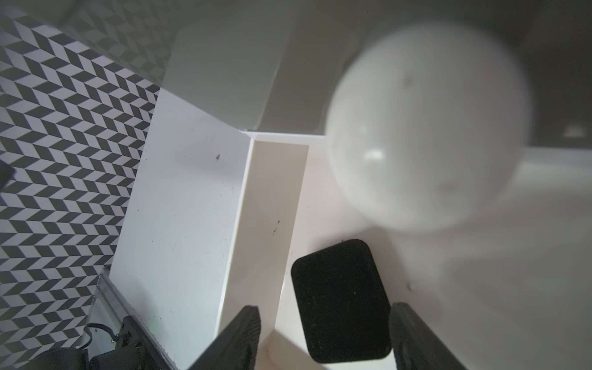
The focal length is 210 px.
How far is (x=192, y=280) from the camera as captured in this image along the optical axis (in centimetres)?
33.9

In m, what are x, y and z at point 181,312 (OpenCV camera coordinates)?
(-0.215, 0.184, 0.340)

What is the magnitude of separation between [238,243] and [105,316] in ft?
1.937

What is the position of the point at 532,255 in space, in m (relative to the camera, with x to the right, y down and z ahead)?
(0.103, 0.027, 0.096)

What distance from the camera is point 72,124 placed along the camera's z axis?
1.437 feet

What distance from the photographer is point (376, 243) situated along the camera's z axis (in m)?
0.130

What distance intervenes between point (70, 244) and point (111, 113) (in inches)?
11.63

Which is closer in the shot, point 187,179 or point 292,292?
point 292,292

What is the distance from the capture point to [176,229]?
388 mm

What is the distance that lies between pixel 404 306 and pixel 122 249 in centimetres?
63.1

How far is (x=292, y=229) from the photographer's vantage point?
162 mm

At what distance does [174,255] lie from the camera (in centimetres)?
37.8

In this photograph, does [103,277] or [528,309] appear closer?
[528,309]

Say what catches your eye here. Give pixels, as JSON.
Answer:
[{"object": "blurred white knob", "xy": [426, 127]}]

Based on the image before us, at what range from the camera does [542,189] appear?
0.096 meters

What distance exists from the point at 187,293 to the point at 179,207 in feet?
0.485

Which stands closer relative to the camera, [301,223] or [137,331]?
[301,223]

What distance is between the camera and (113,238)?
52.5cm
